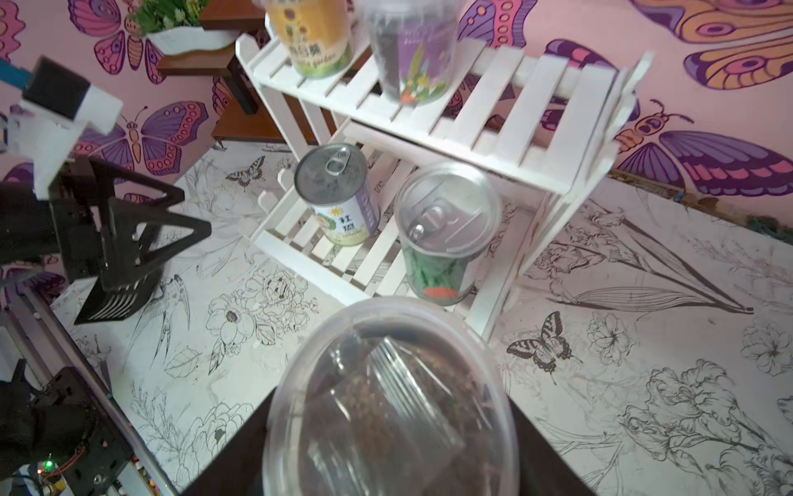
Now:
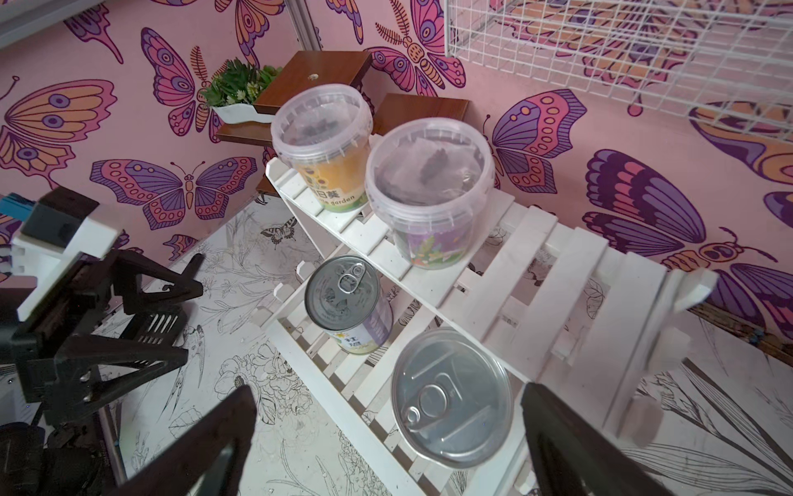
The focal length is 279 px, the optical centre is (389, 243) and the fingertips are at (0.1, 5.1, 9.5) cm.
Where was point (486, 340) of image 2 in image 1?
[475, 146]
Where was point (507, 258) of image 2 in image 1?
[485, 86]
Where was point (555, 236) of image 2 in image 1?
[524, 66]
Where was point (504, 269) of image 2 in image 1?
[483, 94]
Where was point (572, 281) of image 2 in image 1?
[541, 91]
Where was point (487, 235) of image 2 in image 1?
[464, 74]
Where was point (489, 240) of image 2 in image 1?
[466, 80]
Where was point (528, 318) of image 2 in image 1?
[508, 122]
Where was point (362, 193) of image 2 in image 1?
[343, 50]
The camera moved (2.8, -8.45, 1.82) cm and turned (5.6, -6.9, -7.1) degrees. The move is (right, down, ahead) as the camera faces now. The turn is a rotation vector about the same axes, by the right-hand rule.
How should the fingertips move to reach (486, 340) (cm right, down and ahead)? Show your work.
Match in image 1: (475, 146)
Lens distortion: small, but non-square pixels can throw off triangulation
Depth ≈ 16.2 cm
Right of the camera ≈ 5.6 cm
Down from the camera ≈ 5.2 cm
From the fingertips = (right, down, depth) - fingertips = (5.6, 5.2, 16.2) - (0.1, 5.1, 9.5) = (5.5, 0.1, 6.7) cm
Is that point where the fingertips would close? no
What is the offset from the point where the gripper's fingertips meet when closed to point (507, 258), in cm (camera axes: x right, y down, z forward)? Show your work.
Match in image 1: (485, 86)
Lens distortion: small, but non-square pixels can throw off triangulation
Depth ≈ 18.3 cm
Right of the camera = (x - centre x) × depth / focal length = (507 - 389) × 18.3 / 279 = 7.7 cm
Down from the camera = (y - centre y) × depth / focal length = (258 - 243) × 18.3 / 279 = 1.0 cm
From the fingertips = (right, down, depth) - fingertips = (7.7, 1.0, 18.3) - (0.1, 5.1, 9.5) = (7.6, -4.1, 8.8) cm
Is that point where the fingertips would close? no
